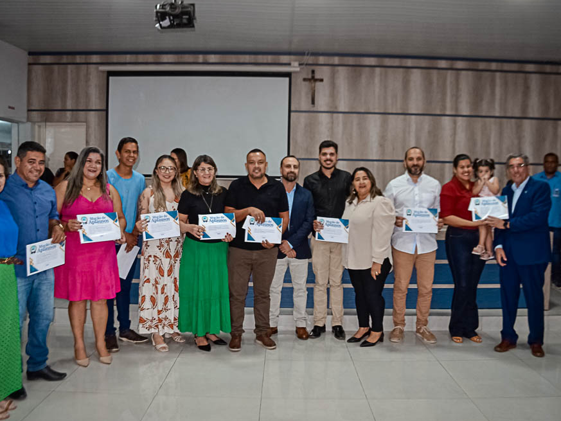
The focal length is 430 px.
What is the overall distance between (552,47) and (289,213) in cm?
577

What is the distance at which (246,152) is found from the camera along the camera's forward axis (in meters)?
7.35

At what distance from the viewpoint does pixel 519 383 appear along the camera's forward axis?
2811 mm

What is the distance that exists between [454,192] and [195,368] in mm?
2429

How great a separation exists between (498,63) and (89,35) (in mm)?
6594

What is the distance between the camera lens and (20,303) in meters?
2.62

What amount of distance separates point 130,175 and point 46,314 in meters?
1.23

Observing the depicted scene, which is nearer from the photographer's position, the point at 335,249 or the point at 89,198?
the point at 89,198

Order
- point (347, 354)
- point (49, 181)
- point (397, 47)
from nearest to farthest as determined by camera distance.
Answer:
1. point (347, 354)
2. point (49, 181)
3. point (397, 47)

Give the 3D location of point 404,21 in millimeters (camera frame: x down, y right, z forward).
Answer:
(-2491, 1636, 5644)

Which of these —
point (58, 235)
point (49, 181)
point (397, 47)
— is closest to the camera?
point (58, 235)

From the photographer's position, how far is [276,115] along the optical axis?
727cm

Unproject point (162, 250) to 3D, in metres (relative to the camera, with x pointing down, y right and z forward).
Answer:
(0.30, -0.90, 3.28)

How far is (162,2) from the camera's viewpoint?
5.11m

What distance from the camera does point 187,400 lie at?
2538mm

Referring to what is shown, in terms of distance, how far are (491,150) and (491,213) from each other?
4618 millimetres

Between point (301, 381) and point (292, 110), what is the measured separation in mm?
5234

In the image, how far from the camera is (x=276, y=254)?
11.2 feet

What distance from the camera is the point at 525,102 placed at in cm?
733

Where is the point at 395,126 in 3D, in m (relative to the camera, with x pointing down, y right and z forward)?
(-1.43, 1.95, 7.26)

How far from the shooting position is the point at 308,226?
3459 millimetres

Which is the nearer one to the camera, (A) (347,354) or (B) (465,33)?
(A) (347,354)

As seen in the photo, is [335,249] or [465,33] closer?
[335,249]
